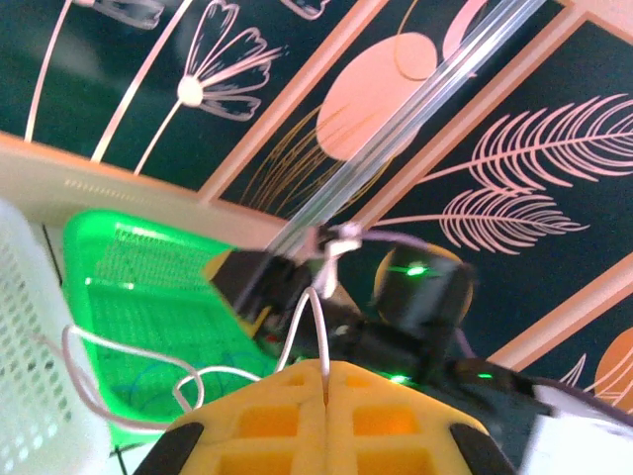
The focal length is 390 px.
Prompt: Tell me how far into the scene the white basket at (30, 346) sits, measured from the camera.
Response: around 29.1 cm

Prompt: distance from camera to the green basket at (98, 242)?
Response: around 43.7 cm

Prompt: How far back is pixel (83, 151) relative to pixel (83, 39), as seen by the camera?
Response: around 8.4 cm

Prompt: Estimate depth: pixel (437, 360).
Response: around 28.2 cm

Prompt: Distance to pixel (122, 385) exceeds distance to pixel (420, 371) by how much?
Response: around 11.9 cm

Prompt: Tell me the distance from the camera to pixel (497, 422).
Response: around 26.0 cm

Prompt: How far does pixel (525, 331) lie from the point of view of this shot?
Response: around 61.3 cm

